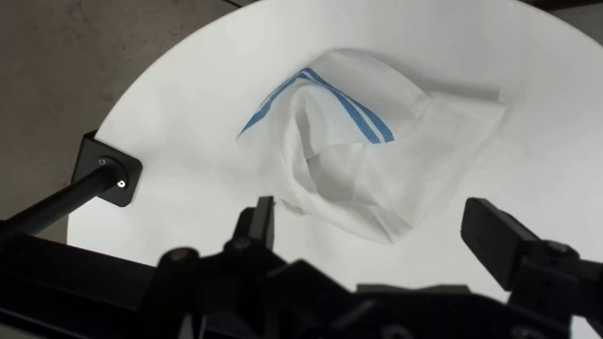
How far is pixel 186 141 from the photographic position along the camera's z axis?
46.4cm

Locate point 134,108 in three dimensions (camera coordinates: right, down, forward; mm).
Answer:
(-219, -82, 454)

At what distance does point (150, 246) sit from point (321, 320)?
1.668ft

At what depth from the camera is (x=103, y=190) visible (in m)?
0.46

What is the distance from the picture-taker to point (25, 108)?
1241mm

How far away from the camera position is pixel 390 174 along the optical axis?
1.285 feet

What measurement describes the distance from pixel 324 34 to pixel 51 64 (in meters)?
1.20

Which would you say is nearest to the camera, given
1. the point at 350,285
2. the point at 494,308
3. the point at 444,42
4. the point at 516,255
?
the point at 494,308

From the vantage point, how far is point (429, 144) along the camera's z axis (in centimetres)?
37.5

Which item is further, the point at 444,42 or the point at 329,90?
the point at 444,42

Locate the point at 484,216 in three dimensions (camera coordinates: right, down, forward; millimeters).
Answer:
(76, 19, 144)

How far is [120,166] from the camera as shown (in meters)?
0.47

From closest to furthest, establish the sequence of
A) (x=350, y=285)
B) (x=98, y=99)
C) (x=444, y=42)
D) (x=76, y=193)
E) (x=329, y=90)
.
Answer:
1. (x=329, y=90)
2. (x=444, y=42)
3. (x=76, y=193)
4. (x=350, y=285)
5. (x=98, y=99)

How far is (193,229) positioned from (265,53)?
0.27 m

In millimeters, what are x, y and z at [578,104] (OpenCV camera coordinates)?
(316, -77, 396)

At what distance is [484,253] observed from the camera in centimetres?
14.3

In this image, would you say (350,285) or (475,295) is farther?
(350,285)

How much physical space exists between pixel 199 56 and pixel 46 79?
1.10 metres

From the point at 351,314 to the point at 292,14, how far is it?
38.4cm

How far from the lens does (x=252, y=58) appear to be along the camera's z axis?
0.42 m

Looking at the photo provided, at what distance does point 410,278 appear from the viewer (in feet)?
1.65

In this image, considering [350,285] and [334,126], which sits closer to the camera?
[334,126]

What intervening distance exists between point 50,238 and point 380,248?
1481 millimetres
